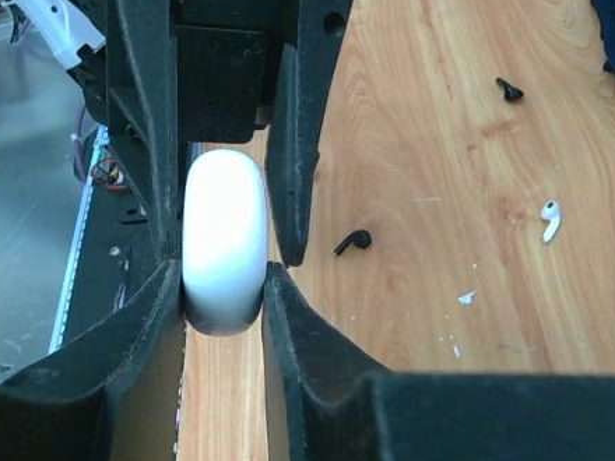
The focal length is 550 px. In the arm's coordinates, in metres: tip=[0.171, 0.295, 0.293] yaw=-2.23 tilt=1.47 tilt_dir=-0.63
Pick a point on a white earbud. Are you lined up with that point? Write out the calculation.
White earbud: pixel (550, 214)
Going straight down, the gripper lands at: (225, 276)
Offset right in the picture ~ 0.183 m
Offset up in the picture ~ 0.164 m
Picture right, in the arm's axes = (cos(yaw), sin(yaw)) = (cos(-2.23), sin(-2.23)) = (-0.612, -0.790)
Picture up, in the arm's axes = (-sin(yaw), cos(yaw)) = (0.790, -0.612)
Move = offset right * picture right + offset up * picture up = 0.183 * (-0.612, -0.790) + 0.164 * (0.790, -0.612) = (0.018, -0.245) m
New position = tip + move = (0.171, 0.295) + (0.018, -0.245) = (0.189, 0.050) m
Length of the move = sqrt(0.018**2 + (-0.245)**2) = 0.246 m
Lined up (within 0.02 m)? 0.246 >= 0.02, so no
